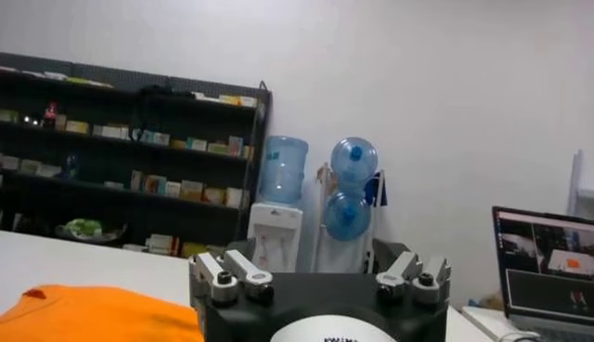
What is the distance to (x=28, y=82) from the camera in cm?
208.4

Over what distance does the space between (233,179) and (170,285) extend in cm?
156.0

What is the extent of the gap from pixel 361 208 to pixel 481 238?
3.270 ft

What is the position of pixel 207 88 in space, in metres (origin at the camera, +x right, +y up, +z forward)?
(-0.650, 0.597, 2.145)

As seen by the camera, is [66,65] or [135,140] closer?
[135,140]

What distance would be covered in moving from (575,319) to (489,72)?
6.370ft

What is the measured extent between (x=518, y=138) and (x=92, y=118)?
2.970 m

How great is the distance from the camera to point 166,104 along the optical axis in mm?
2088

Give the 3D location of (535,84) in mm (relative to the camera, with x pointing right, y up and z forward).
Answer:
(1633, 623, 2110)

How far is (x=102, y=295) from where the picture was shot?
1.620 feet

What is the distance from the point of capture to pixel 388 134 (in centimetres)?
211.7

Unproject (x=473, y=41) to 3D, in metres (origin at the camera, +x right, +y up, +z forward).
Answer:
(1.215, 0.929, 2.135)

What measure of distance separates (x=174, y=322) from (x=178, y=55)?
2.155 metres

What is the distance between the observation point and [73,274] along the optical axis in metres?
0.580

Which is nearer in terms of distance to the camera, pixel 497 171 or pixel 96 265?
pixel 96 265

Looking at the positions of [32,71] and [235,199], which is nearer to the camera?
[235,199]

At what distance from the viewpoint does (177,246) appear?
199.4 centimetres

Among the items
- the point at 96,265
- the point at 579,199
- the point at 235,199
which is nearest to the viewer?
the point at 96,265

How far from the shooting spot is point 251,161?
2.033 m

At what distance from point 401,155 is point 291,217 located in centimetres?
91.1

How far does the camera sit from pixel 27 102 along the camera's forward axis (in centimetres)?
216.9

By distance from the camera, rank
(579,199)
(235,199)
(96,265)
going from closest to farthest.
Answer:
(96,265)
(235,199)
(579,199)

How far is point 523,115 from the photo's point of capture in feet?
6.889
